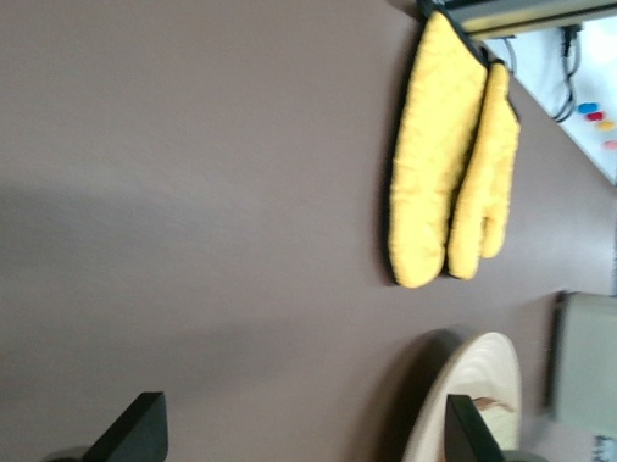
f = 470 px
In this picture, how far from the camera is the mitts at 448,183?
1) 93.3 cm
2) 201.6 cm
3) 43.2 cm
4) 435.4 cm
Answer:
3)
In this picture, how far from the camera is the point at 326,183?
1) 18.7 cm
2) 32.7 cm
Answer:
2)
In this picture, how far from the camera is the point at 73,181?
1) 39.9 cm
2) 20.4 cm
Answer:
2)
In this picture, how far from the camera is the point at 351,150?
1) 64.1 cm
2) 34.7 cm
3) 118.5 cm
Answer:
2)
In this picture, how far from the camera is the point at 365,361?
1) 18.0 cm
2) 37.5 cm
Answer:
2)
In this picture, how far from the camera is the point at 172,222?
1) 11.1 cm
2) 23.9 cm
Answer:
2)
